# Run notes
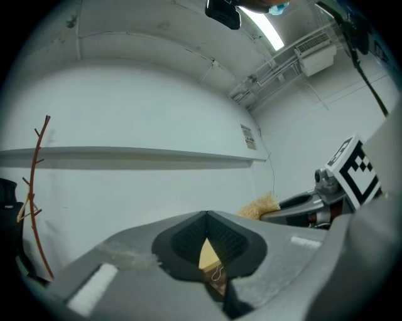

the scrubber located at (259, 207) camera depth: 14.2 cm
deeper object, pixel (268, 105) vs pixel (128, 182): pixel (268, 105)
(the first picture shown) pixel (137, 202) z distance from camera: 67.6 cm
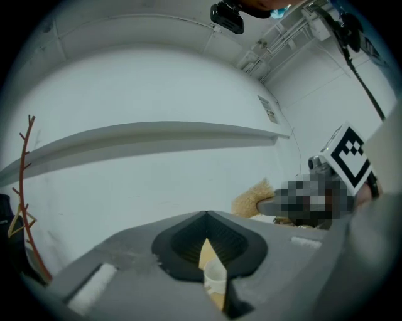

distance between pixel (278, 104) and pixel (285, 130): 64.9 cm
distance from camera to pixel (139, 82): 50.4 cm
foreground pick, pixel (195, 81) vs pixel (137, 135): pixel (137, 135)
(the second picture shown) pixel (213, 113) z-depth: 70.0 cm
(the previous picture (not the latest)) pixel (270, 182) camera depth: 183.6 cm
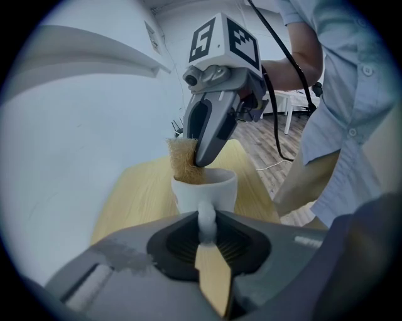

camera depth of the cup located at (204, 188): 11.5 cm
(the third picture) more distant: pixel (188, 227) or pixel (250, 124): pixel (250, 124)
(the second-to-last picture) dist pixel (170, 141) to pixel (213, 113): 40.0 cm
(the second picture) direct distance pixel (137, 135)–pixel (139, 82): 41.2 cm
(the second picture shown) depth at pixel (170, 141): 66.5 cm
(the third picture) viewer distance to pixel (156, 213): 21.5 cm
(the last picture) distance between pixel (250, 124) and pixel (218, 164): 184.8 cm
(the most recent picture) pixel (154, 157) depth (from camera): 80.8 cm
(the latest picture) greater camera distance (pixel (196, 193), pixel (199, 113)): pixel (199, 113)
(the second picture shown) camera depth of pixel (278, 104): 152.7 cm
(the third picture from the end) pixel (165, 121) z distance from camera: 86.8 cm
